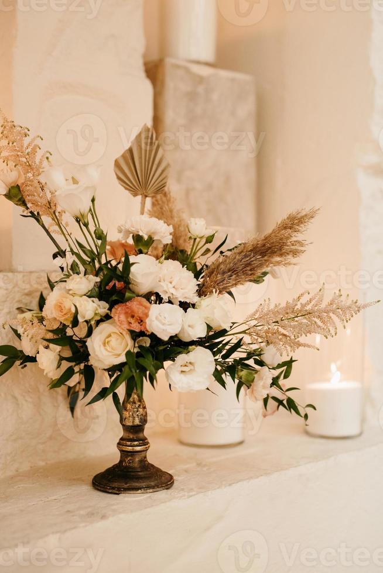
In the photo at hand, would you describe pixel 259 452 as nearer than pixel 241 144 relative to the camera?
Yes

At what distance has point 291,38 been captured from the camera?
1.51m

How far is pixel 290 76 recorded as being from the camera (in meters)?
1.52

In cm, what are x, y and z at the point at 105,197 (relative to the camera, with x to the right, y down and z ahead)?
(-17, -17, 126)

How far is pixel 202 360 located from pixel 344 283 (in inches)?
24.4

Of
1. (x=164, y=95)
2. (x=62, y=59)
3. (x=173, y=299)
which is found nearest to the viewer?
(x=173, y=299)

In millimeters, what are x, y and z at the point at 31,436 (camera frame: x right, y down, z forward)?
(-277, 259, 1107)

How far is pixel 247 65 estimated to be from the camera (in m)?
1.62

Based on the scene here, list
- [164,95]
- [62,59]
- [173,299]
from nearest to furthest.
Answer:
[173,299]
[62,59]
[164,95]

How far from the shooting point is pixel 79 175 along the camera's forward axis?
96cm

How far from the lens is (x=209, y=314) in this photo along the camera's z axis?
3.02 ft

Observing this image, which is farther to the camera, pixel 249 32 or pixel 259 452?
pixel 249 32

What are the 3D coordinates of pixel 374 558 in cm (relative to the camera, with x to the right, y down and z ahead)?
(36, 53, 125)

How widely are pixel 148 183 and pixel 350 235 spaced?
1.85 ft

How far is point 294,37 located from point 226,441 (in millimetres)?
940

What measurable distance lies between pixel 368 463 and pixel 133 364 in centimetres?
64

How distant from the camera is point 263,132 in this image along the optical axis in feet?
5.21

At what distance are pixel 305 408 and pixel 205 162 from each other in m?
0.61

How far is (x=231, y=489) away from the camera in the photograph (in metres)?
1.03

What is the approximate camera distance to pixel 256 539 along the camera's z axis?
3.47 feet

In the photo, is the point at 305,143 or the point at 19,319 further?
the point at 305,143

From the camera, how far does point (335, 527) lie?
1.19 meters

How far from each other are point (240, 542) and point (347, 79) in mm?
989
